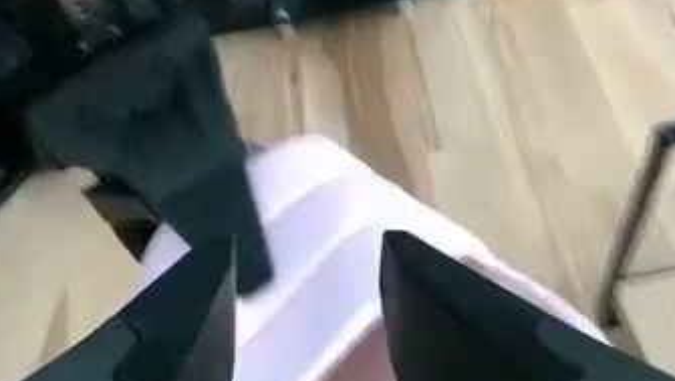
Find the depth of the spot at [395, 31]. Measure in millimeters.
approximately 572 mm
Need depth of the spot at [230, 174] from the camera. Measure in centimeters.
approximately 19.3 cm
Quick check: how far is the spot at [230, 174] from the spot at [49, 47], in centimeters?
approximately 7.2 cm
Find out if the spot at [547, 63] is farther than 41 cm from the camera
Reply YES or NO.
YES
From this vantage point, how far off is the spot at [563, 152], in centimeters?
approximately 48.1 cm
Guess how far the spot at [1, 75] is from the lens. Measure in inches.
approximately 7.6 in
